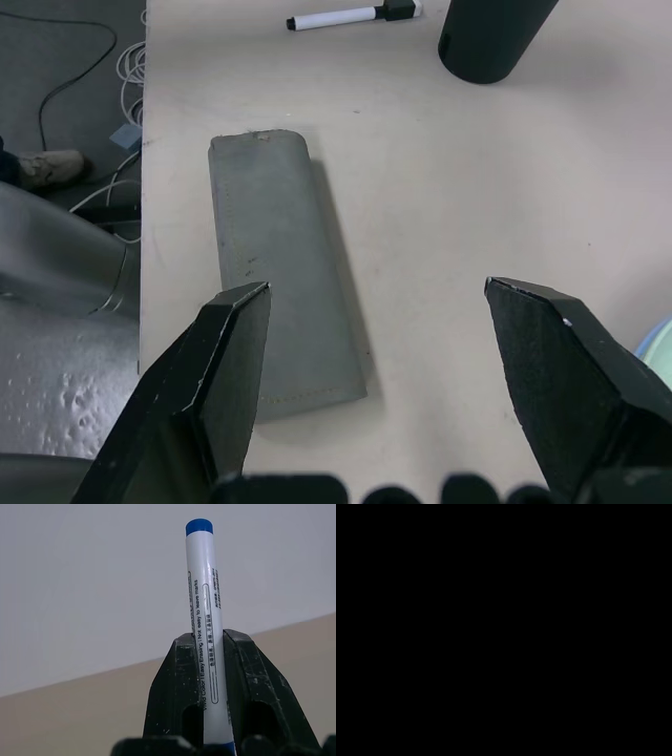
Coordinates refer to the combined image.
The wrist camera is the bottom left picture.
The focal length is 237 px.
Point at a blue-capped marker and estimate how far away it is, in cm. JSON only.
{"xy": [203, 618], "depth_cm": 9.0}
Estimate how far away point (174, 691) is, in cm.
6.2
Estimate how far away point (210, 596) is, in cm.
9.1
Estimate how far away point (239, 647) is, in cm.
7.6
